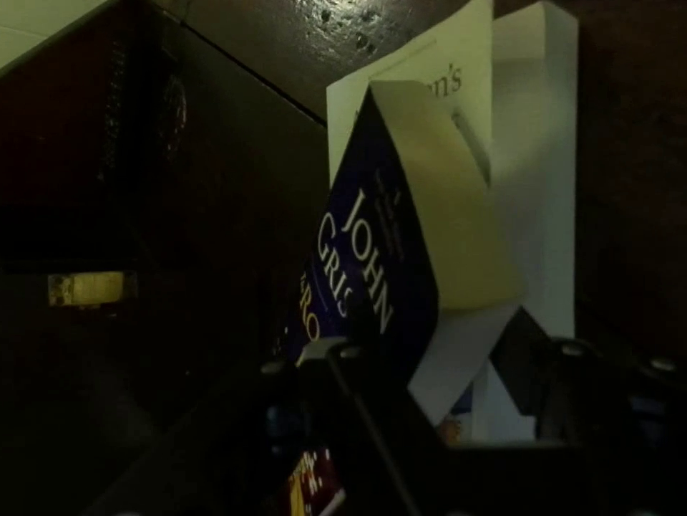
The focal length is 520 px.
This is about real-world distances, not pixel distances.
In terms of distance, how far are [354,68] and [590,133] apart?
151 mm

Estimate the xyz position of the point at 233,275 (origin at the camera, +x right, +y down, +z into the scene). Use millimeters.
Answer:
(-78, 12, 371)

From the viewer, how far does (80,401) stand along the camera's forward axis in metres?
0.302

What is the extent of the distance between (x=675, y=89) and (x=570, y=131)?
3.6 cm

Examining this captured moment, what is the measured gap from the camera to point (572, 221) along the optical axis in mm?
208

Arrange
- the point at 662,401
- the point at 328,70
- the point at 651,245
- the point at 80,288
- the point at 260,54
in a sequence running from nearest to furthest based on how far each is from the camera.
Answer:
the point at 662,401
the point at 651,245
the point at 80,288
the point at 328,70
the point at 260,54

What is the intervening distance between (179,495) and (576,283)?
0.587 feet

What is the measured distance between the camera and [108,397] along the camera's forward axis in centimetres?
31.1

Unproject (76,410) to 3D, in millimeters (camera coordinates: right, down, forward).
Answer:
(-154, 87, 300)

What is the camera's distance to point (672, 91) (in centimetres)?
19.0

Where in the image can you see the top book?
(369, 264)

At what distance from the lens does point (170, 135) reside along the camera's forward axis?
20.04 inches

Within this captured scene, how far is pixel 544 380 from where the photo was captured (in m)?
0.124

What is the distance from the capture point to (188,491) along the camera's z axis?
83 mm

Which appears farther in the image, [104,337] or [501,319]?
[104,337]

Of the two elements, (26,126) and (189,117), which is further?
(26,126)

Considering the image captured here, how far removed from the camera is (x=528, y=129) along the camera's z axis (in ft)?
0.658

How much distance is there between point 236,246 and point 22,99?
308 mm
